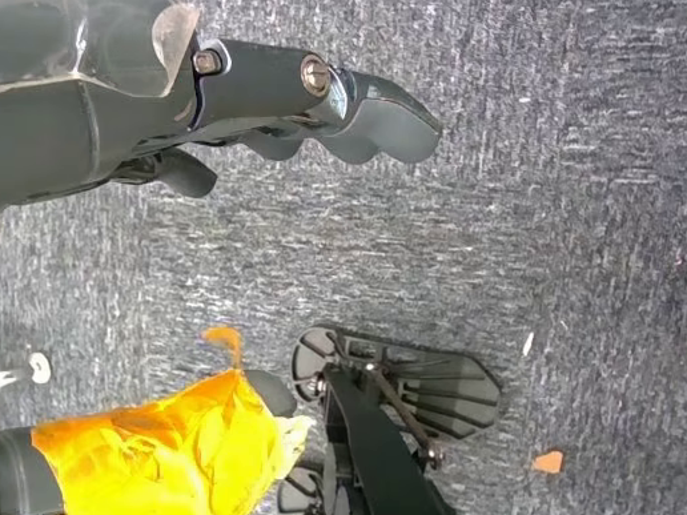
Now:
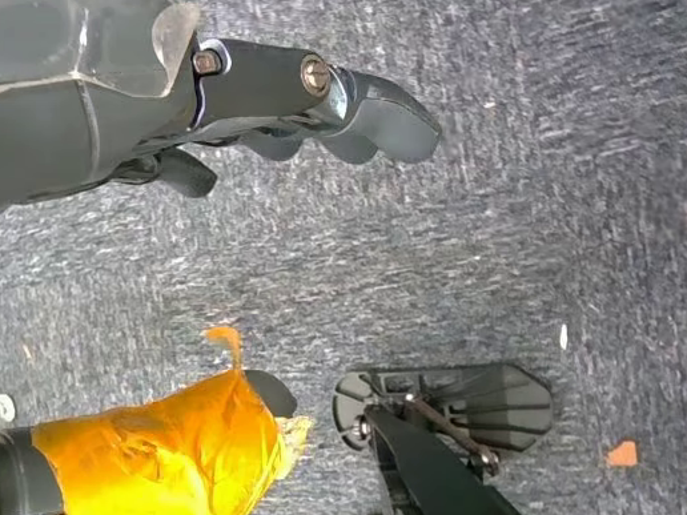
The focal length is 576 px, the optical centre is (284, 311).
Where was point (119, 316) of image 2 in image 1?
[98, 213]
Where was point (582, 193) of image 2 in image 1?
[586, 213]
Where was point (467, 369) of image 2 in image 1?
[431, 352]
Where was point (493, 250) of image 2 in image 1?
[486, 245]
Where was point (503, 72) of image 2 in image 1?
[548, 70]
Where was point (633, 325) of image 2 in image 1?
[594, 349]
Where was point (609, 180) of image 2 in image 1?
[615, 207]
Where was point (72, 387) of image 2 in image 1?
[36, 272]
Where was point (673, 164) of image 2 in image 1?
[679, 208]
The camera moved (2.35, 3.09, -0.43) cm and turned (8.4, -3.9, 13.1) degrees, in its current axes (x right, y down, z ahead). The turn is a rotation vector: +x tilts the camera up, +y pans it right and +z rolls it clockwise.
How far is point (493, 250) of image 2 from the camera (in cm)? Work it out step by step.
Same point in image 1: (486, 245)
Lens distortion: small
With the camera's turn undone = (486, 245) rotated by (-8.4, 3.9, -13.1) degrees = (517, 279)
Parallax in y = 279 - 250 = 29 px
Pixels from centre = 279 - 311 = -32 px
Depth = (focal length · move down - pixels from centre · move ahead) / parallax = (576 · 3.09 - (-32) · (-0.43)) / 29 = (1779.84 - 13.76) / 29 = 1766.08 / 29 = 60.9 cm
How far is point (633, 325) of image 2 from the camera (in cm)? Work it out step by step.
Same point in image 1: (594, 349)
Lens distortion: small
With the camera's turn undone = (594, 349) rotated by (-8.4, 3.9, -13.1) degrees = (661, 357)
Parallax in y = 357 - 325 = 32 px
Pixels from centre = 357 - 311 = 46 px
Depth = (focal length · move down - pixels from centre · move ahead) / parallax = (576 · 3.09 - 46 · (-0.43)) / 32 = (1779.84 - (-19.78)) / 32 = 1799.62 / 32 = 56.2 cm
